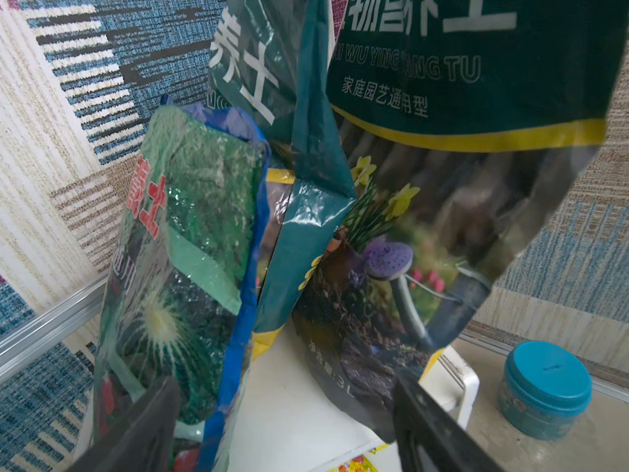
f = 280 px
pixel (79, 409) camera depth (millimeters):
362
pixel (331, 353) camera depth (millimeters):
204
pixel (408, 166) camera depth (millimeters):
166
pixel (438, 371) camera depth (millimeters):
235
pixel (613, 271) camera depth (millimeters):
492
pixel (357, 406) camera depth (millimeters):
198
